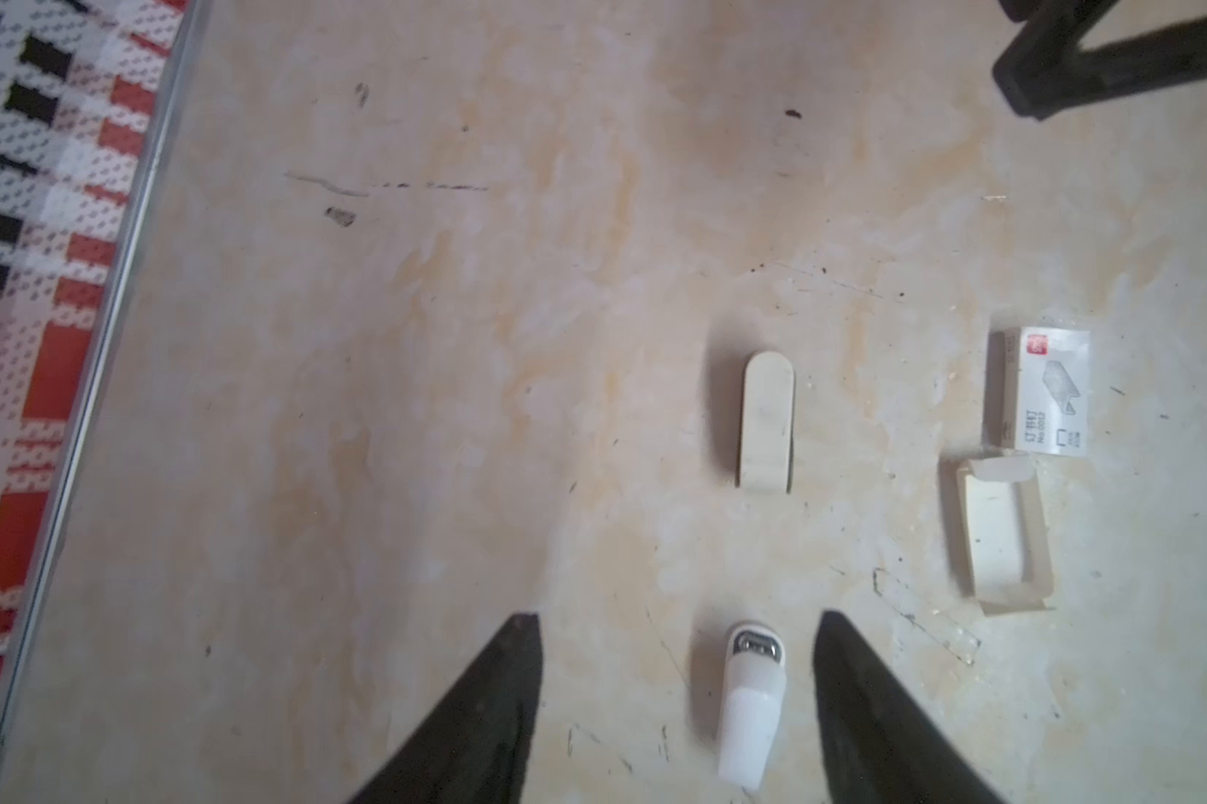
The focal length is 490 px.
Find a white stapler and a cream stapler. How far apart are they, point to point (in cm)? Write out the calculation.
White stapler: pixel (750, 692), depth ≈ 21.3 cm
Cream stapler: pixel (765, 423), depth ≈ 22.6 cm
Gap in the image plane ≈ 10.8 cm
Depth gap = 22.6 − 21.3 = 1.3 cm
Distance = √(gap in the image plane² + depth gap²) = √(10.8² + 1.3²) = 10.9 cm
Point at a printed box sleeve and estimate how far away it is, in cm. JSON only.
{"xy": [1045, 390], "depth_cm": 22.6}
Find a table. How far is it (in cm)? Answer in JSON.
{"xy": [419, 383], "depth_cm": 29.5}
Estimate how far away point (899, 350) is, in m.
0.253
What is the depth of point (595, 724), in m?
0.262
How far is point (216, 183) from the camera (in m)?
0.333
